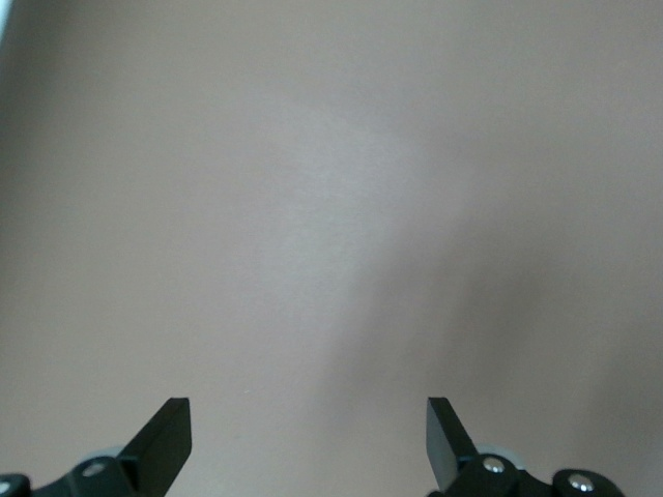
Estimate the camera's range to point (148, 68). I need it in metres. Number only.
0.369
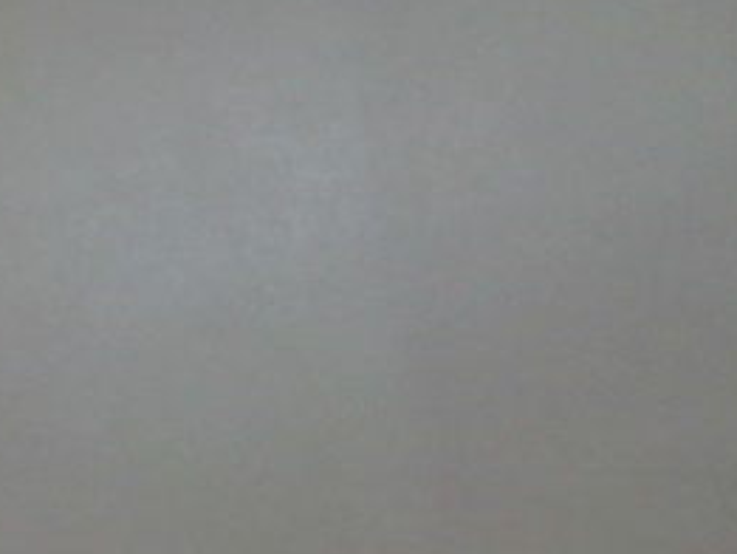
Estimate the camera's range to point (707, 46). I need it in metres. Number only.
0.661
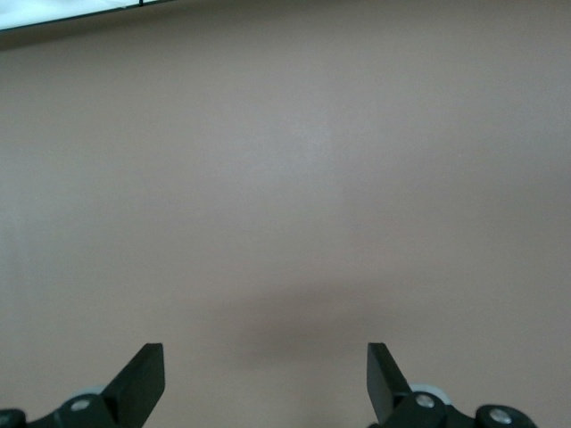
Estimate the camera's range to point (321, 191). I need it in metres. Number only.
0.634
